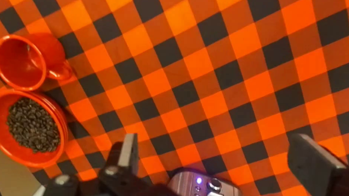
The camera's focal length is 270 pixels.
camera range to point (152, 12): 44.4cm.
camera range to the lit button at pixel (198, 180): 50.0cm.
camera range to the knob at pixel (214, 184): 48.7cm.
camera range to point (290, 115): 47.1cm.
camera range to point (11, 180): 97.3cm.
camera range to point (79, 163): 58.5cm.
